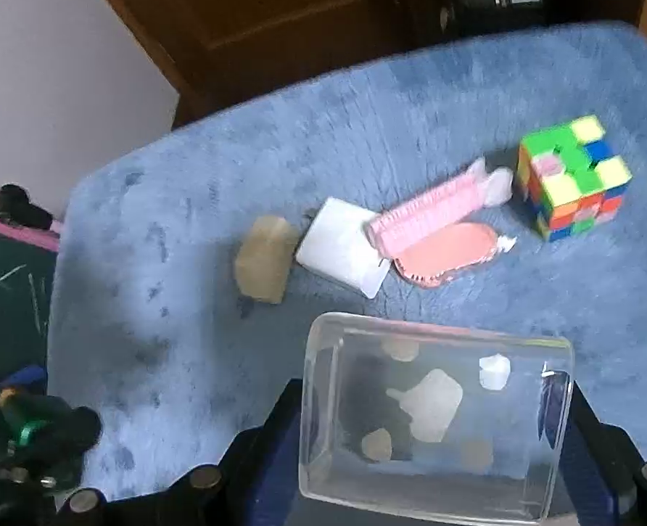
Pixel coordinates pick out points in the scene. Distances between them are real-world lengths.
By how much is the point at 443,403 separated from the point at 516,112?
0.963ft

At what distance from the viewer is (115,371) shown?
37.0 cm

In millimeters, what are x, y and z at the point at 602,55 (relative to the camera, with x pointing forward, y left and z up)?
(313, -238, 192)

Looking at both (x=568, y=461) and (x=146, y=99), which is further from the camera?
(x=146, y=99)

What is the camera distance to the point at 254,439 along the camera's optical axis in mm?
94

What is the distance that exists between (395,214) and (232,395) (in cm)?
17.6

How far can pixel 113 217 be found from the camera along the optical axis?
17.52 inches

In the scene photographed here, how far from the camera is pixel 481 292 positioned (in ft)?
0.919

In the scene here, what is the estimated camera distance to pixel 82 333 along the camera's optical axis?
0.404m

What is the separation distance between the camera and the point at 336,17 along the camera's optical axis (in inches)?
48.91

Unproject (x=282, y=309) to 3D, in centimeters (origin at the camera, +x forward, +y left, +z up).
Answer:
(32.9, 3.1, -3.4)

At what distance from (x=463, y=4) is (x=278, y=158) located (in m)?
0.684

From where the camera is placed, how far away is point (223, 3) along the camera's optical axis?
1175mm

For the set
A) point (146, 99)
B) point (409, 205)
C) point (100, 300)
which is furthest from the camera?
point (146, 99)

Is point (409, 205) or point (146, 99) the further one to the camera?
point (146, 99)

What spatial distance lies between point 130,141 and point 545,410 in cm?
135.1

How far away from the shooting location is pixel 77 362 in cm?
39.4

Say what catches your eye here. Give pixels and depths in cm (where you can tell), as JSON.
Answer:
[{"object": "clear plastic box", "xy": [435, 414]}, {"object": "colour cube", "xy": [571, 176], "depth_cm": 23.2}, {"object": "pink brush", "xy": [452, 250], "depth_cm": 28.3}]
